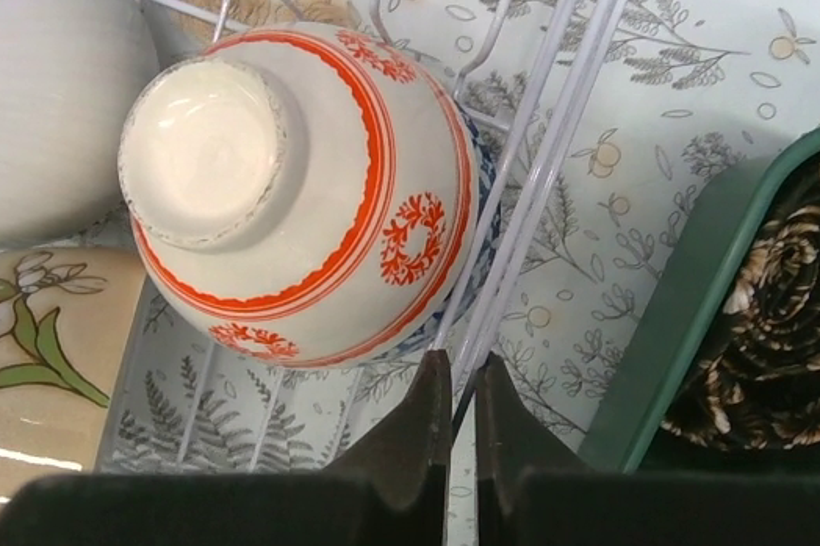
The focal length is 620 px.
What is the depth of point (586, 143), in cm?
23.8
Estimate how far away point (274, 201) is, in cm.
14.6
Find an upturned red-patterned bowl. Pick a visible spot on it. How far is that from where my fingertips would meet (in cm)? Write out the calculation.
Where the fingertips would meet: pixel (465, 367), depth ≈ 14.9 cm
Upturned red-patterned bowl: pixel (299, 196), depth ≈ 15.1 cm
Forward = object depth - fingertip depth = 15.1 - 14.9 = 0.2 cm
Right of the fingertips ≈ -4.1 cm
Down from the fingertips ≈ -4.2 cm
Total distance = sqrt(forward^2 + right^2 + down^2) = sqrt(0.2^2 + (-4.1)^2 + (-4.2)^2) = 5.9 cm
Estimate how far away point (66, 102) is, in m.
0.183
